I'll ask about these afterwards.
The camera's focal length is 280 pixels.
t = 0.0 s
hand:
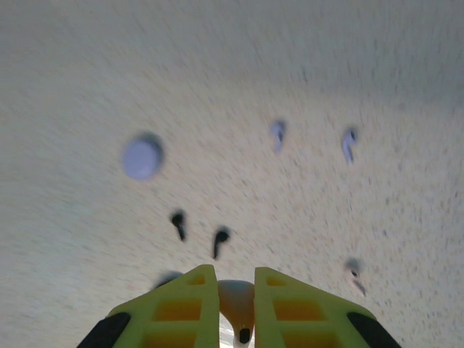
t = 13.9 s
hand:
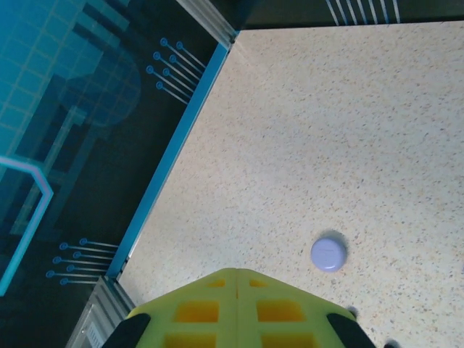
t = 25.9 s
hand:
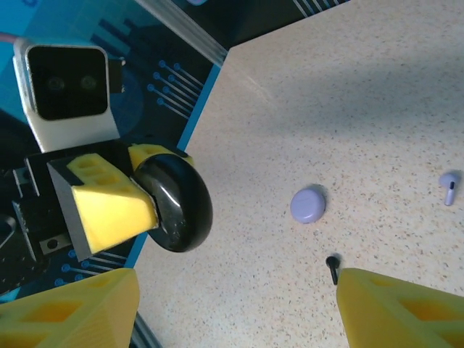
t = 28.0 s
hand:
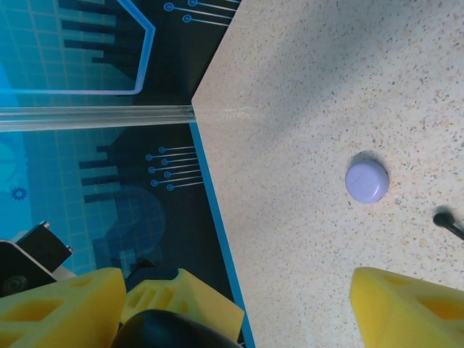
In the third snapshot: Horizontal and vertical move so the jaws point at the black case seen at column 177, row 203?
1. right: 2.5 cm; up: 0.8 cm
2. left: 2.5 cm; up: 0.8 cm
2
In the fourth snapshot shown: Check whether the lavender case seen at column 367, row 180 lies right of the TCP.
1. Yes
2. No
1
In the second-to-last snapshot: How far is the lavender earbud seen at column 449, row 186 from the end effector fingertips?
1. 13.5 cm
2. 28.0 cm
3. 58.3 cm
2
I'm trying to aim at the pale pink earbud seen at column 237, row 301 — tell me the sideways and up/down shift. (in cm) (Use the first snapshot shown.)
Right: 0.0 cm; down: 0.6 cm
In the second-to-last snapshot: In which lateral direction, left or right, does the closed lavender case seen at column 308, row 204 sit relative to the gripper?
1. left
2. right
2
